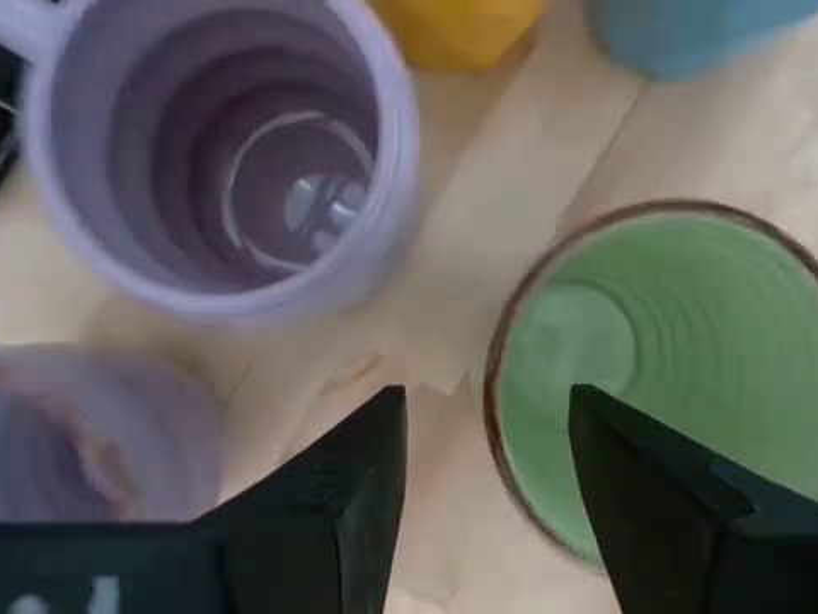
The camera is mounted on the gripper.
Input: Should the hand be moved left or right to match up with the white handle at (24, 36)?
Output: left
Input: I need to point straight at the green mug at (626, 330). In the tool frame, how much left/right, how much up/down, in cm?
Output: 6.1 to the right and 2.7 down
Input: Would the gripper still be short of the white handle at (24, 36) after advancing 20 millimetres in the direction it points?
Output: Yep.
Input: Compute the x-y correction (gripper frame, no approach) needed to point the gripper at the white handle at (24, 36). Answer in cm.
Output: 10.3 to the left and 7.0 up
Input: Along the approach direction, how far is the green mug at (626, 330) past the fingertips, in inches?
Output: 4.0
